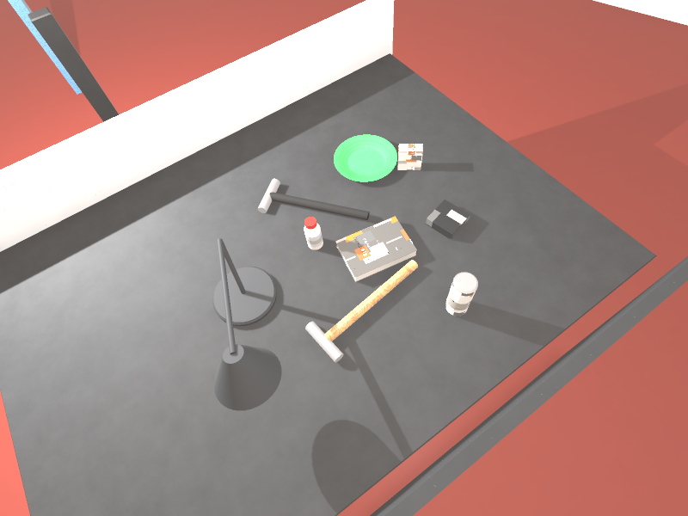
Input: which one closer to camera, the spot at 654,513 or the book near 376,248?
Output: the book near 376,248
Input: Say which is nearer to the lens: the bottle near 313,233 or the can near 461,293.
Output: the can
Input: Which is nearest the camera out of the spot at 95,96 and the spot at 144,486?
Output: the spot at 144,486
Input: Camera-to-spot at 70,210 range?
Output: approx. 124.0 centimeters
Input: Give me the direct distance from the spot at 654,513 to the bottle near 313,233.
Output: approx. 147.2 centimeters
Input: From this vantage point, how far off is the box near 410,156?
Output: approx. 120.2 centimeters
